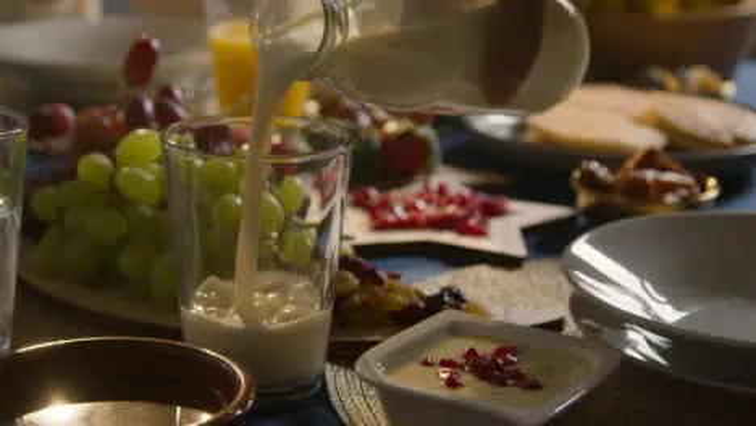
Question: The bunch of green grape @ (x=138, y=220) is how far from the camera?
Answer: 965 millimeters

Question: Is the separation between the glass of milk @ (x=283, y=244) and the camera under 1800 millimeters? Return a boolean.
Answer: true

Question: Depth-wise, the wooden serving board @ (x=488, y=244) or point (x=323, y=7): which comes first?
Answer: point (x=323, y=7)

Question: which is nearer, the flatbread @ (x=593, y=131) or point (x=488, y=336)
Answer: point (x=488, y=336)

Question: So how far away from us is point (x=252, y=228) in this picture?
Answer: 872 millimeters

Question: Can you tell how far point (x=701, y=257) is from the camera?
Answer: 981 millimeters

